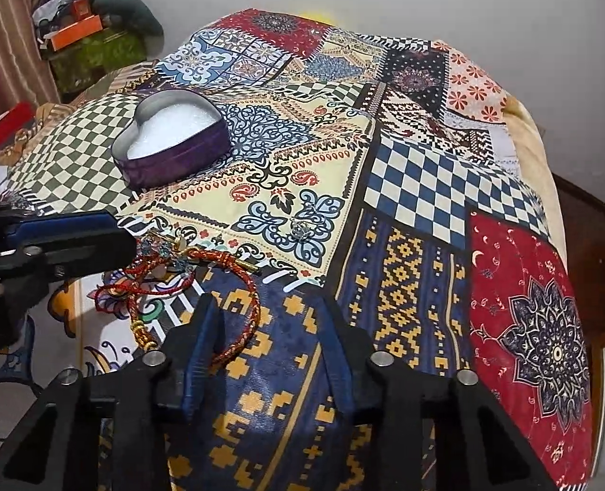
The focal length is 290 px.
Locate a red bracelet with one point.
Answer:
(246,297)

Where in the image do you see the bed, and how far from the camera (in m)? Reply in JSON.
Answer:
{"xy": [416, 183], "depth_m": 0.207}

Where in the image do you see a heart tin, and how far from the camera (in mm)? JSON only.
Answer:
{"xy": [173, 131], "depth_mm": 221}

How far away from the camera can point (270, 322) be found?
12.1 cm

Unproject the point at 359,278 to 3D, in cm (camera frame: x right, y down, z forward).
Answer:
(3.0, 1.8, 15.3)

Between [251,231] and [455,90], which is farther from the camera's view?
[455,90]

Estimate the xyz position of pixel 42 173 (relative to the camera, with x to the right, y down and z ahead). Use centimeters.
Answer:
(-25.9, -7.0, 20.1)

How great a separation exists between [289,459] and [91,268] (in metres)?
0.108

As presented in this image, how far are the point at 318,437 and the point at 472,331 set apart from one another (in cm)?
11.7

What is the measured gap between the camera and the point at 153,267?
133 mm

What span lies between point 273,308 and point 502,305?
6.12 inches

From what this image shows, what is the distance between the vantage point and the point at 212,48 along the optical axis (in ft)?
1.483

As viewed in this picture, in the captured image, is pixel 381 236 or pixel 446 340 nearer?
pixel 446 340

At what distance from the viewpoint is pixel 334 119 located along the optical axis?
26.3 cm

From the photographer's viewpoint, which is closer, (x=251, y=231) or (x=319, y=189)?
(x=251, y=231)

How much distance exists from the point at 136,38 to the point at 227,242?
1.788 metres

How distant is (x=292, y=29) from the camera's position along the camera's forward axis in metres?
0.541

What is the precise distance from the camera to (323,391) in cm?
10.6

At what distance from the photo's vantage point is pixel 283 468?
78 mm

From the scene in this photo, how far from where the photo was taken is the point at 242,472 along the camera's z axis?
75 millimetres
